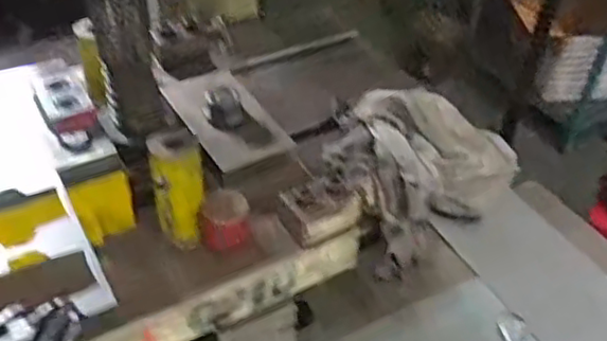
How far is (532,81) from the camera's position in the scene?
255.6 cm

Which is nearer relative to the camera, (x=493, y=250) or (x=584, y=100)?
(x=493, y=250)

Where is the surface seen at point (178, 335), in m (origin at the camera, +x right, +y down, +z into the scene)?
(-0.104, 0.137, 0.560)

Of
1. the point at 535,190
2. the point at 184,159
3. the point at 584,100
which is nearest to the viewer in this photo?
the point at 184,159

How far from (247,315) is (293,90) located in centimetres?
50.9

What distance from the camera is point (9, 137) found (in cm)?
55.4

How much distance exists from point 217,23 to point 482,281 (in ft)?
1.401

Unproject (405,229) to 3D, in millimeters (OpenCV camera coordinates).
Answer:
(117, 68, 776)

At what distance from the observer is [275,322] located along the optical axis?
61.0cm

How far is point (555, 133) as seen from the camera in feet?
8.579

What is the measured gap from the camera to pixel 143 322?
0.533 meters

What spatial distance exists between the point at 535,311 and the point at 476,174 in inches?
7.34

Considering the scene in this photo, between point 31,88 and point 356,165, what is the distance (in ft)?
1.331

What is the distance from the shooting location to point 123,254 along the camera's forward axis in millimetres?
576

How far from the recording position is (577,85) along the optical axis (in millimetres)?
2406

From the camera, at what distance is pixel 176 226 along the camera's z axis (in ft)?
1.852

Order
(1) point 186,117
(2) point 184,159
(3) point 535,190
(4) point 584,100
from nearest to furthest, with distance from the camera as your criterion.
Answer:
(2) point 184,159
(1) point 186,117
(3) point 535,190
(4) point 584,100

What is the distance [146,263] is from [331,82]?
0.543 metres

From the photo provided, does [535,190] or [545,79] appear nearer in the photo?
[535,190]

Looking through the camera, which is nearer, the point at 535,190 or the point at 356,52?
the point at 535,190

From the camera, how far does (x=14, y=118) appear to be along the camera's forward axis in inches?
22.43

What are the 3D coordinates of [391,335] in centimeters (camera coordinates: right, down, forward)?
(8.8, 16.5, 67.6)

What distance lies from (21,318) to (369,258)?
0.396m
